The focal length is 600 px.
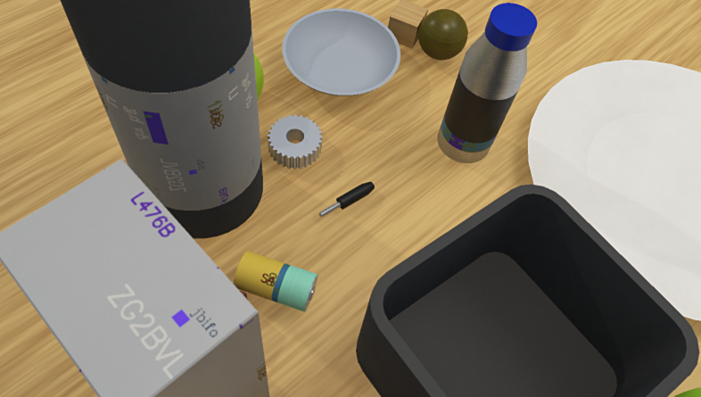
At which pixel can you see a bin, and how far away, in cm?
[523,318], 40.9 cm

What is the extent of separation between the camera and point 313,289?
392 mm

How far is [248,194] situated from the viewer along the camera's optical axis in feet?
1.347

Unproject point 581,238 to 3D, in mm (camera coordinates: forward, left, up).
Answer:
(360, -139, -24)

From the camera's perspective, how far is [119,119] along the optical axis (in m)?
0.320

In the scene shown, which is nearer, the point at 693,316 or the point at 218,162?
the point at 218,162

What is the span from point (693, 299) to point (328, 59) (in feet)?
1.099

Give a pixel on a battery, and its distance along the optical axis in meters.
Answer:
(276, 281), 0.385 meters

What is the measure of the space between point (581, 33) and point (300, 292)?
1.242 feet

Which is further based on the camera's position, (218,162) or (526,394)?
(526,394)

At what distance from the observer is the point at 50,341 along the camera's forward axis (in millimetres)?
378

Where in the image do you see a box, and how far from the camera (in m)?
(136, 300), 0.228 m

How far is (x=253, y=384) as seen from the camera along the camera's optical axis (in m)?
0.301

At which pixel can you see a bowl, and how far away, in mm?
[341, 52], 522 mm

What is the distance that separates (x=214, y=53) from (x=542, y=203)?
21.6 centimetres

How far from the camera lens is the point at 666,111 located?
0.517 metres

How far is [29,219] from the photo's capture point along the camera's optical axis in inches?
9.50

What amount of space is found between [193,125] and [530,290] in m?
0.255

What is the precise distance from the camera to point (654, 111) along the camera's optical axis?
0.517m

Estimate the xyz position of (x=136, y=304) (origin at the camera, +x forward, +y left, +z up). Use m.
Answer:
(0.227, 0.081, -0.040)
